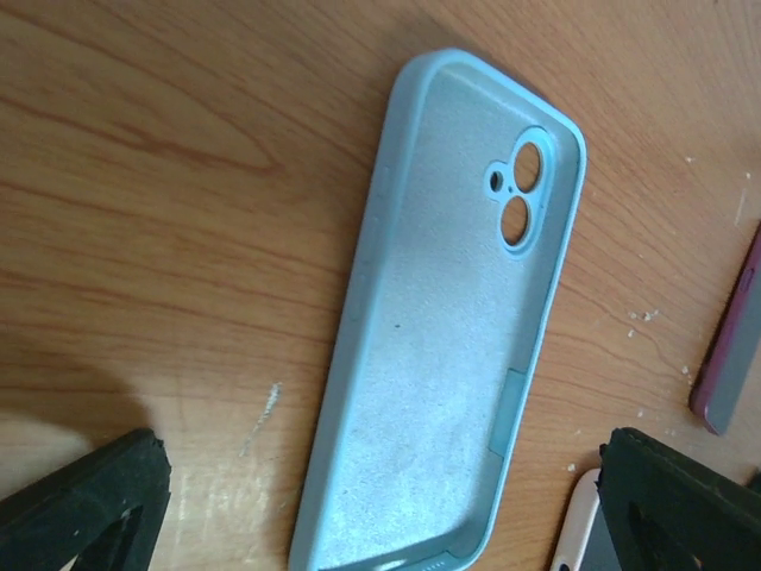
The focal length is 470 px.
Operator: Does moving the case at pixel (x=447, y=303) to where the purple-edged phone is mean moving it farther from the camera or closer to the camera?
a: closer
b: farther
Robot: b
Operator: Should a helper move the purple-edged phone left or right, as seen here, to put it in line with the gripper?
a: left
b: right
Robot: a
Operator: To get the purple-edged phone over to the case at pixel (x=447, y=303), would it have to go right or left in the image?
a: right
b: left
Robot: b
